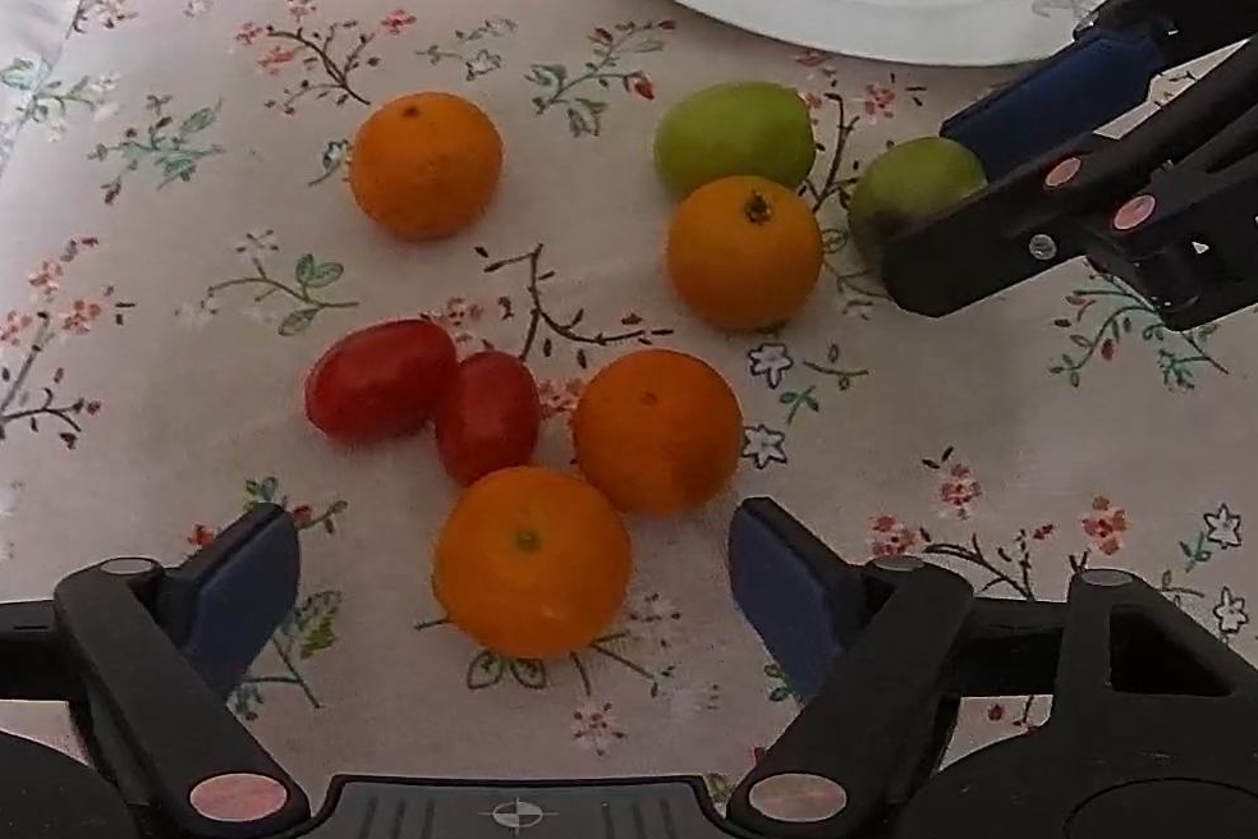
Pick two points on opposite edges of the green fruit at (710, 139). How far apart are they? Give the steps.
Physical size ~ 3.5 cm
Edge pixels: (654, 145), (811, 131)
Apparent size = sqrt((811 - 654)**2 + (145 - 131)**2) = 158 px
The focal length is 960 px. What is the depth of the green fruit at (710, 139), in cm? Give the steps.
Distance from the camera = focal length * physical size / apparent size = 960 * 3.5 / 158 = 21.3 cm
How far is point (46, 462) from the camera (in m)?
0.189
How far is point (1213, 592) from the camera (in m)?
0.148
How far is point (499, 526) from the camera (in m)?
0.150
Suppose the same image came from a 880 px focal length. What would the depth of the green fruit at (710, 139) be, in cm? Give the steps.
Distance from the camera = focal length * physical size / apparent size = 880 * 3.5 / 158 = 19.5 cm
